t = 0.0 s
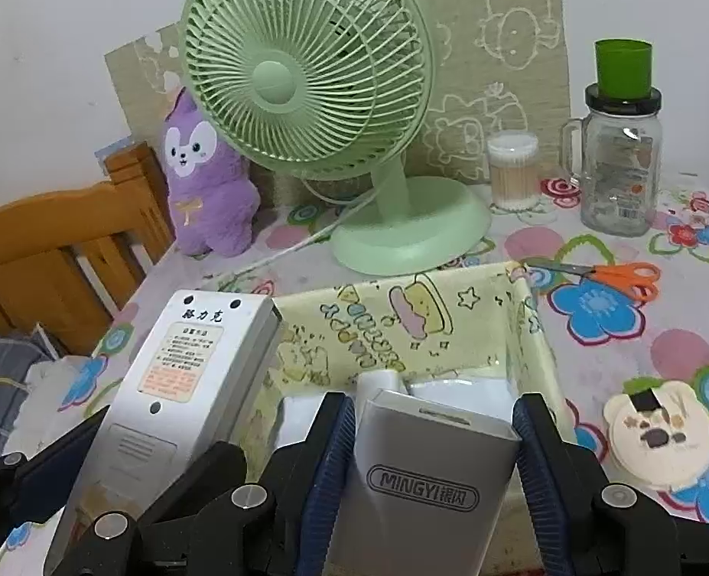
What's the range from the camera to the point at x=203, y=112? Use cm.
39.6
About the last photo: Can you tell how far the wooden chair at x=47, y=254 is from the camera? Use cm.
78.3
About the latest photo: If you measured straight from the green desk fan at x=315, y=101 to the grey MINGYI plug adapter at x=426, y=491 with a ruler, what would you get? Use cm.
28.5
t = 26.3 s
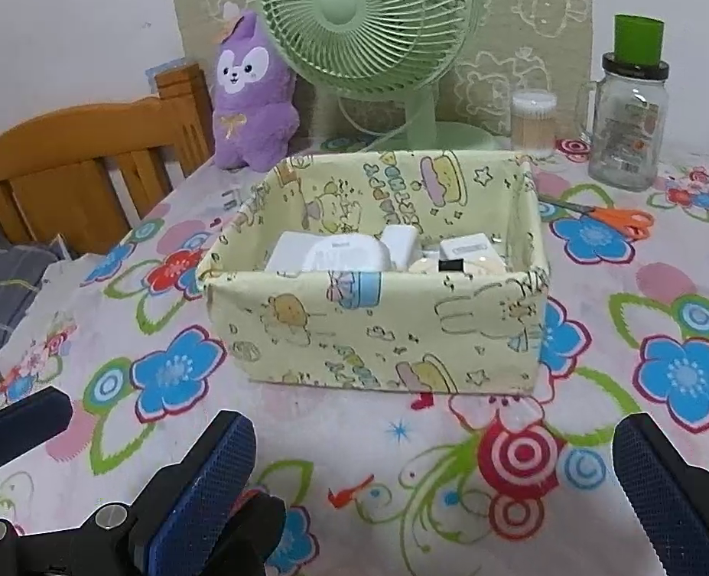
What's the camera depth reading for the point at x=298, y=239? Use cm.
31.6
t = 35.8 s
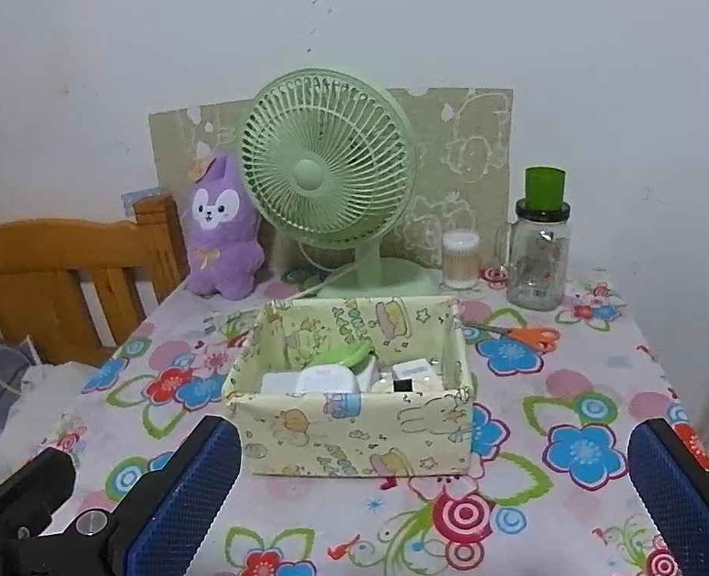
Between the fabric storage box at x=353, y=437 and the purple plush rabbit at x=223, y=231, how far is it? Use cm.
43.6
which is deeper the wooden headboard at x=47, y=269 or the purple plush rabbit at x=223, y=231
wooden headboard
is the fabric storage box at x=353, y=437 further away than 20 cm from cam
Yes.
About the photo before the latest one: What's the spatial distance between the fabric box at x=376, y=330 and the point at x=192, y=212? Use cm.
39.1
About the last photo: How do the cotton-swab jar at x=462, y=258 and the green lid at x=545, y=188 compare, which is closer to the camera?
green lid
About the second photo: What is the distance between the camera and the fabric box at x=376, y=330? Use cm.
25.7
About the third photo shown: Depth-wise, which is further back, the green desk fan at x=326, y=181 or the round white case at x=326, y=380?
green desk fan
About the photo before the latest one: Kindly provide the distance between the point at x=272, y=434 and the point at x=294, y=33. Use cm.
34.9
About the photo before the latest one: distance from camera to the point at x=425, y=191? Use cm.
36.0
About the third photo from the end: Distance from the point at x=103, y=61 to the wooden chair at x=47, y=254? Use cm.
41.2
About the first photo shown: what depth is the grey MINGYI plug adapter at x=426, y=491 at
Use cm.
10.7
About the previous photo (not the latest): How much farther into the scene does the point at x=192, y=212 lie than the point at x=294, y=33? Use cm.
16.3
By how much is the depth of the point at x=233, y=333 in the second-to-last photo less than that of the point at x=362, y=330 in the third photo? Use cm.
20.0
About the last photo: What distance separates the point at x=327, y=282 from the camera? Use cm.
68.5
